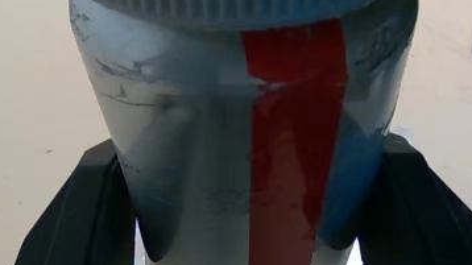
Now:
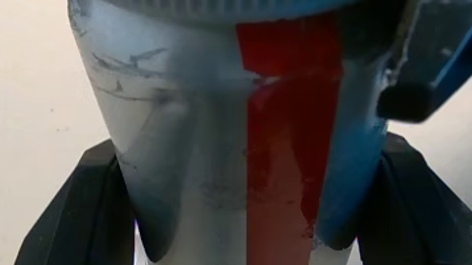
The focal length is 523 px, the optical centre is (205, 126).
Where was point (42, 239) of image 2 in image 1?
on the gripper
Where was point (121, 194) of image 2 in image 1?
on the gripper
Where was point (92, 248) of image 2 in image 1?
on the gripper
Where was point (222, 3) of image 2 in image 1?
on the gripper
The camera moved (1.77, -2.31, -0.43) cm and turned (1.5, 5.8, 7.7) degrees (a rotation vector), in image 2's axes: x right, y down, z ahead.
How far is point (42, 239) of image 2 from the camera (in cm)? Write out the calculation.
Same point in image 1: it moves with the camera, so can't triangulate
Depth by eye ≈ 9.4 cm
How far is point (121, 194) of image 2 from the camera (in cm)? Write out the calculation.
Same point in image 1: it moves with the camera, so can't triangulate
Depth by eye ≈ 11.6 cm
